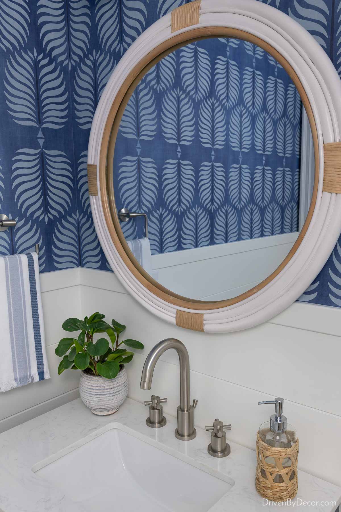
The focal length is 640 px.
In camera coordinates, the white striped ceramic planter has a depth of 1.43 metres.
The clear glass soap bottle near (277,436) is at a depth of 1.16 metres.
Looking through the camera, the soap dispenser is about 1.14 metres away.
